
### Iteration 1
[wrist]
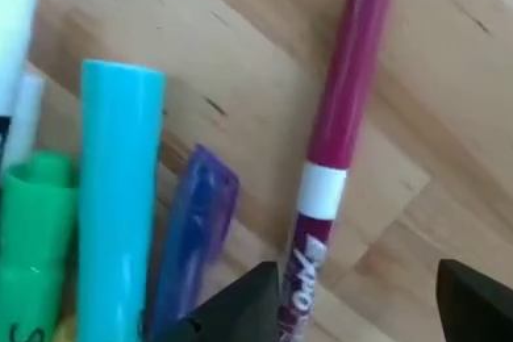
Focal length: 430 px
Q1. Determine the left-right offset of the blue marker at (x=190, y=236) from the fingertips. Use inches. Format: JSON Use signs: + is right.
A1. {"right_in": -1.8}

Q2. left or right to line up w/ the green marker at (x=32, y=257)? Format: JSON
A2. {"result": "left"}

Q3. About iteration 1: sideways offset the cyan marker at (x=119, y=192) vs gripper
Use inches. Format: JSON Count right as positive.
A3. {"right_in": -2.3}

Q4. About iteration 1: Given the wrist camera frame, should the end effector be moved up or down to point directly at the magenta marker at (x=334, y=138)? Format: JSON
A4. {"result": "up"}


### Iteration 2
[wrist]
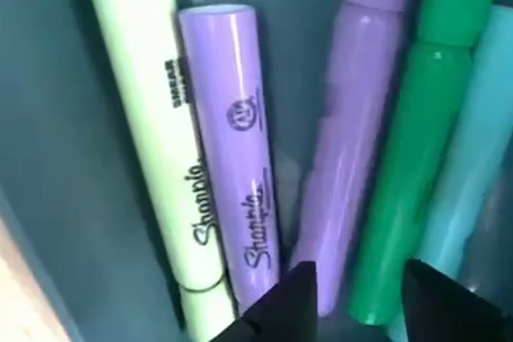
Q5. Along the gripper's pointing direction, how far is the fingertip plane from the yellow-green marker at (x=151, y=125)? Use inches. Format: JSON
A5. {"result_in": 0.5}

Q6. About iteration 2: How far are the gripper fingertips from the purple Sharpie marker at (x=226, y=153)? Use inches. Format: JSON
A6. {"result_in": 1.9}

